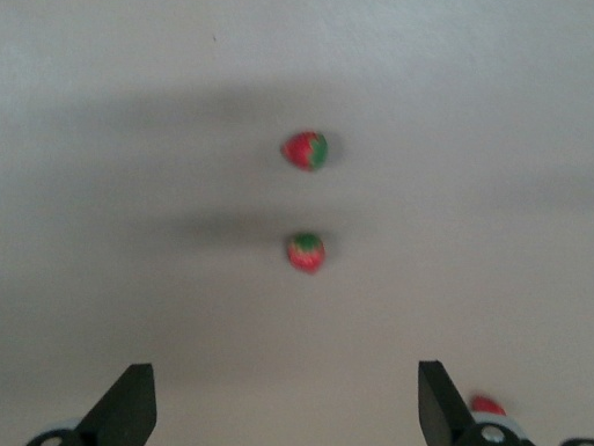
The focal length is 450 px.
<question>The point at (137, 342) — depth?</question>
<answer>44.6 cm or so.</answer>
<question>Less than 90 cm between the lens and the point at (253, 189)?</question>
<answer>Yes</answer>
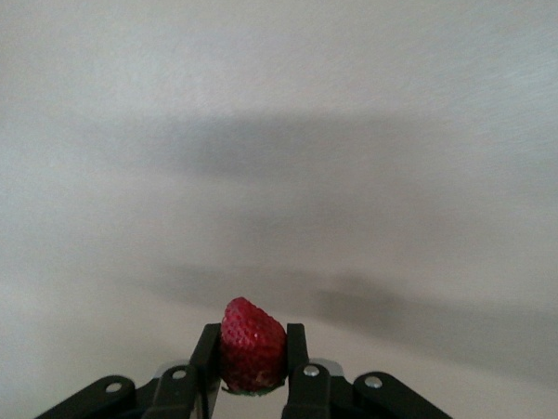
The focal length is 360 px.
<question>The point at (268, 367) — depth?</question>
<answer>13.3 cm or so.</answer>
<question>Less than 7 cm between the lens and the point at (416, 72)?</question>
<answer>No</answer>
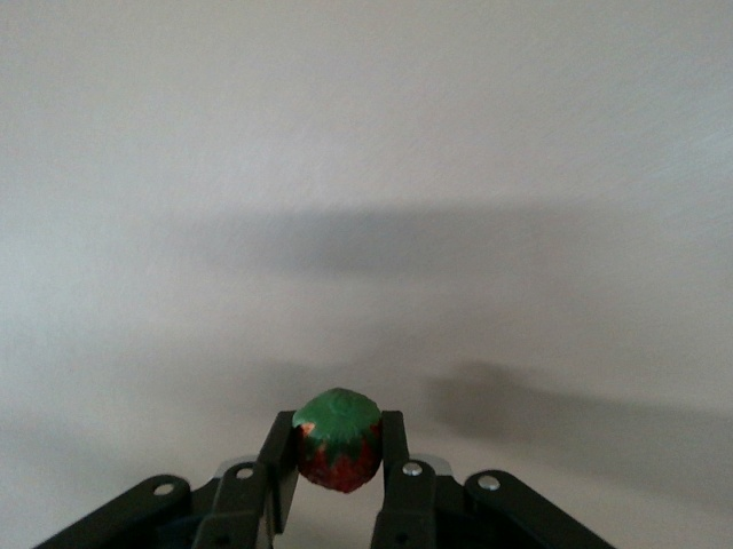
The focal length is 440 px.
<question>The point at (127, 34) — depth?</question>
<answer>25.8 cm or so.</answer>
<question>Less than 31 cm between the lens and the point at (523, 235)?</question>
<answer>Yes</answer>
